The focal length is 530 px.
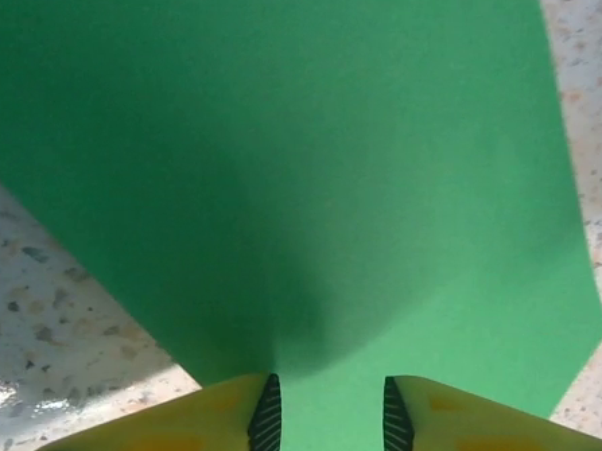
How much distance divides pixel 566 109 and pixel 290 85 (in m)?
0.074

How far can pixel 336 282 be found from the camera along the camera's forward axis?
0.110m

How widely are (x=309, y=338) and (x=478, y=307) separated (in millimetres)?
48

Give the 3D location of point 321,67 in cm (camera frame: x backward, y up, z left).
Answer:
(-9.3, 2.8, -0.4)

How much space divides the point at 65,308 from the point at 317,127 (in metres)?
0.054

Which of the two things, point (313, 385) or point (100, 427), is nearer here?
point (100, 427)

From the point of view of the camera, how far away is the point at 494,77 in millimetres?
110

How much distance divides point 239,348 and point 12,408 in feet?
0.132

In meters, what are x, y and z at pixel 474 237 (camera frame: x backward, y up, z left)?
(-0.123, -0.003, -0.041)

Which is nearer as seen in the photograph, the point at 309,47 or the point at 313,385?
the point at 309,47

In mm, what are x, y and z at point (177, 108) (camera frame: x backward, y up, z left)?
(-85, 19, 20)

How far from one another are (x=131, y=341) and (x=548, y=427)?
7.1cm

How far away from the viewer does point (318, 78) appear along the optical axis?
0.307ft

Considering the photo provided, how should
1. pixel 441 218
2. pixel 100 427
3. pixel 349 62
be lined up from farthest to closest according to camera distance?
1. pixel 441 218
2. pixel 349 62
3. pixel 100 427

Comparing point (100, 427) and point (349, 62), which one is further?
point (349, 62)

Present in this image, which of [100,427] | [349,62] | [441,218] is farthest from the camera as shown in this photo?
[441,218]

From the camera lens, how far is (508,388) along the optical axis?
0.148 m

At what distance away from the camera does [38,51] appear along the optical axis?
0.075 m

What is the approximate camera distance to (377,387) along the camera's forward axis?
12.6 cm

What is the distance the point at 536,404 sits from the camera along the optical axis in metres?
0.158

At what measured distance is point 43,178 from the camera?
0.081 metres

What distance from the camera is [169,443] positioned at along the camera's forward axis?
0.069m

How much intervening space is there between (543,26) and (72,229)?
104 millimetres
